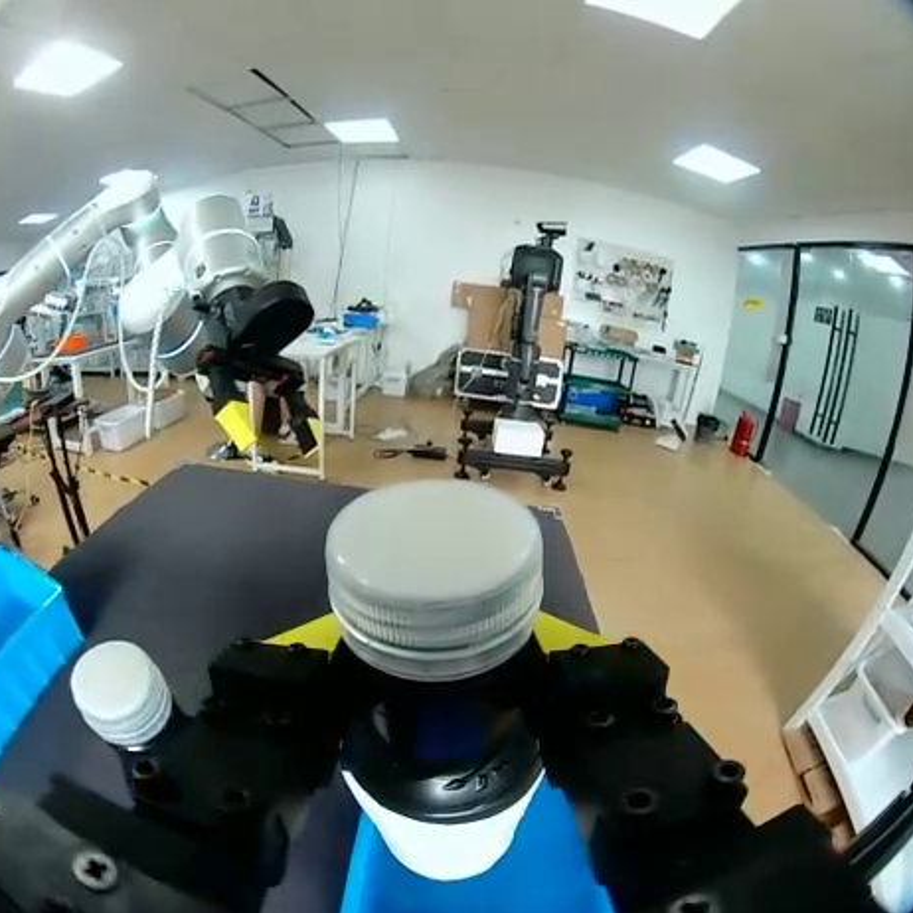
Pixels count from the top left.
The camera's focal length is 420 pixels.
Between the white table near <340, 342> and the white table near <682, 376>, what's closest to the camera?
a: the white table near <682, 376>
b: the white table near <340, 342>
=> b
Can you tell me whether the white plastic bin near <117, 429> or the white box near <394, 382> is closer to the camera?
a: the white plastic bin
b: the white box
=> a
